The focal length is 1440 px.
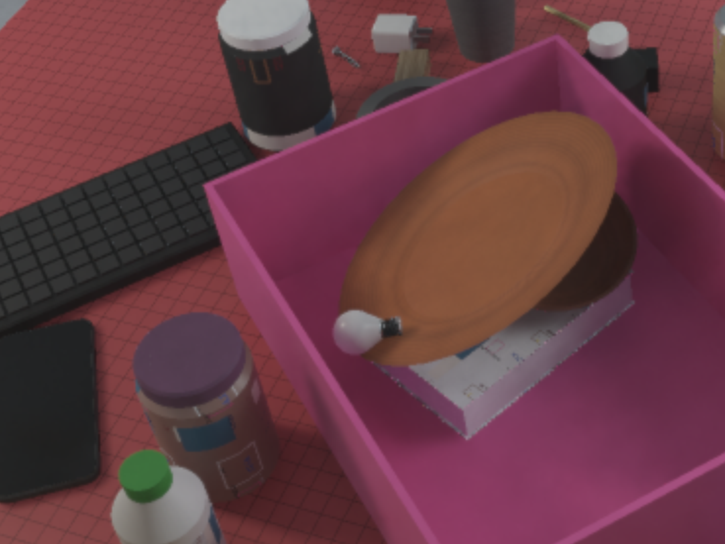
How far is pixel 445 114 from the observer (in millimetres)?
1103

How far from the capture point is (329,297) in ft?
3.657

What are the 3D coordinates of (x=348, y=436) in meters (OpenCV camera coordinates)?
(-0.008, 0.104, 0.915)

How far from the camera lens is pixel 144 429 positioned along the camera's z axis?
3.468 ft

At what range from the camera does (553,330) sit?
1.010 metres

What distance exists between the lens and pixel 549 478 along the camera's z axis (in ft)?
3.172

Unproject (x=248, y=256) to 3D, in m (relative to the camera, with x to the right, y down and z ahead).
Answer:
(-0.078, -0.011, 0.991)

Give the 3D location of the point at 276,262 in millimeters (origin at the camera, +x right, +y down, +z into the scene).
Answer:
(-67, -8, 1122)

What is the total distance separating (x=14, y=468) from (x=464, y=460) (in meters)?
0.320

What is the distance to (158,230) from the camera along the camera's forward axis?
1182mm

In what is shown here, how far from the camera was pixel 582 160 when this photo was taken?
980mm

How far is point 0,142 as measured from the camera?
131.7 centimetres

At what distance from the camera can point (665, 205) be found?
1048 millimetres
